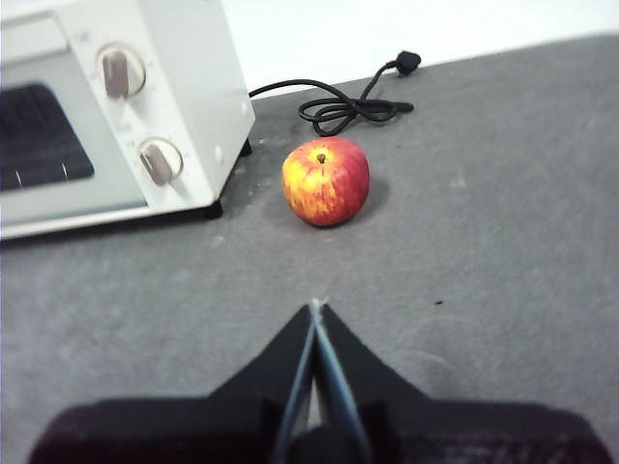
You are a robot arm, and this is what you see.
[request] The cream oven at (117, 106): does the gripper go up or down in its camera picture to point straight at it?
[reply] up
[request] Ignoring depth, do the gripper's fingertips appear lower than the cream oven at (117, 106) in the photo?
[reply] yes
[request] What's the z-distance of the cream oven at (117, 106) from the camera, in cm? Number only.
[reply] 35.1
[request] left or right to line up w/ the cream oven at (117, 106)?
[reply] left
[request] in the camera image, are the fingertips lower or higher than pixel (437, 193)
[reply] lower
